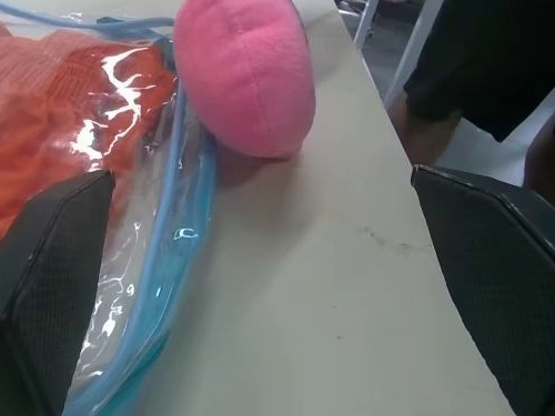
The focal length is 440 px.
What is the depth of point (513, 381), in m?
0.07
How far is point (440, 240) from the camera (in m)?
0.09
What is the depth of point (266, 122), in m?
0.18
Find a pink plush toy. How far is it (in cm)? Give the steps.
Pixel: (243, 60)
Opposite edges: (177, 68), (308, 53)
Size in the image = sqrt((308 - 177)**2 + (68 - 53)**2) = 132 px
Physical size ~ 5.6 cm
Distance = focal length * physical size / size in the image = 440 * 5.6 / 132 = 18.7 cm
